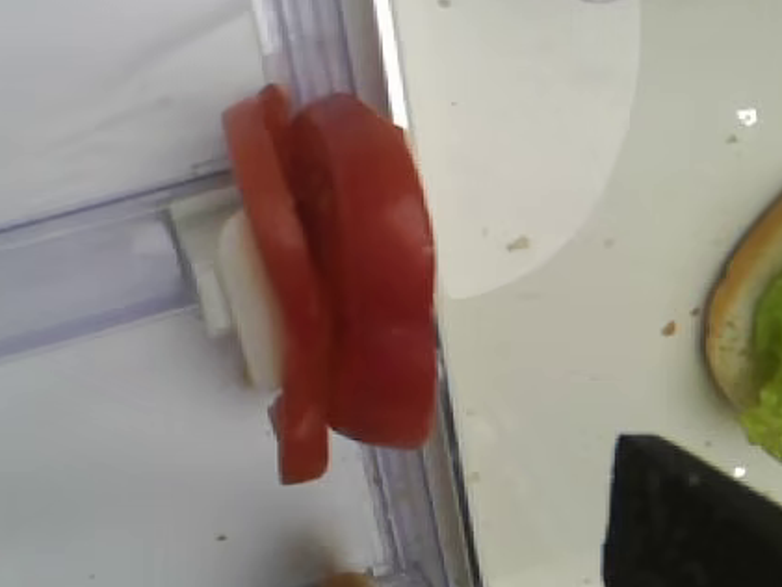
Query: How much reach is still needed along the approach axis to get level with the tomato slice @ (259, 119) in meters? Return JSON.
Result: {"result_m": 0.088}
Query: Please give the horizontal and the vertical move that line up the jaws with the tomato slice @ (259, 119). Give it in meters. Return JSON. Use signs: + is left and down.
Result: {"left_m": 0.003, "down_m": -0.035}
